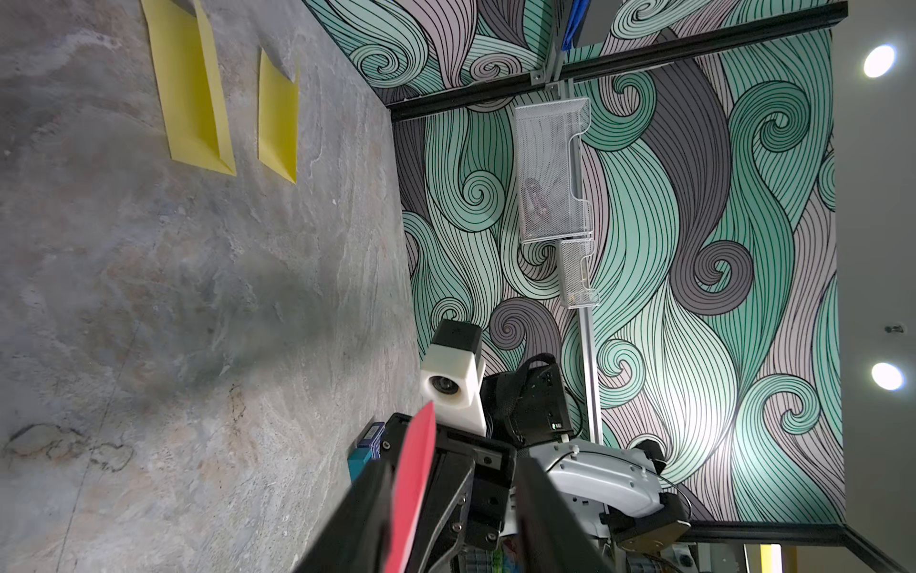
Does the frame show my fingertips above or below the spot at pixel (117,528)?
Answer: above
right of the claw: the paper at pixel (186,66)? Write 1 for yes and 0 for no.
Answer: 0
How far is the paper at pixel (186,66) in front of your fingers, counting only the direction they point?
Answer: around 24.9 centimetres
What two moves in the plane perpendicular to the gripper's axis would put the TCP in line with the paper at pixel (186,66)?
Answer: 21.7 centimetres left; 12.4 centimetres up
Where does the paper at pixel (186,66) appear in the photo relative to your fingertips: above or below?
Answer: above
